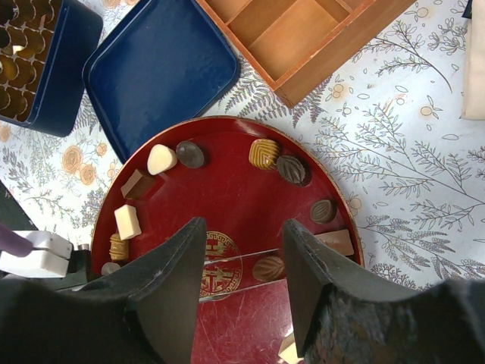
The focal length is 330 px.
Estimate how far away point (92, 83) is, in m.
0.451
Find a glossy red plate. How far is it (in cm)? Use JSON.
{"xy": [241, 196], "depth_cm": 33.2}
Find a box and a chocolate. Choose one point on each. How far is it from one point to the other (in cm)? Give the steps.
Box: pixel (297, 37), depth: about 32.6 cm
Chocolate: pixel (323, 208), depth: about 28.4 cm
Gap in the image plane: about 16.9 cm
Depth gap = 32.6 - 28.4 = 4.2 cm
Distance = sqrt(gap in the image plane^2 + depth gap^2) = sqrt(16.9^2 + 4.2^2) = 17.4 cm
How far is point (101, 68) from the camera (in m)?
0.449
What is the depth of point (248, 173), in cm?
33.1
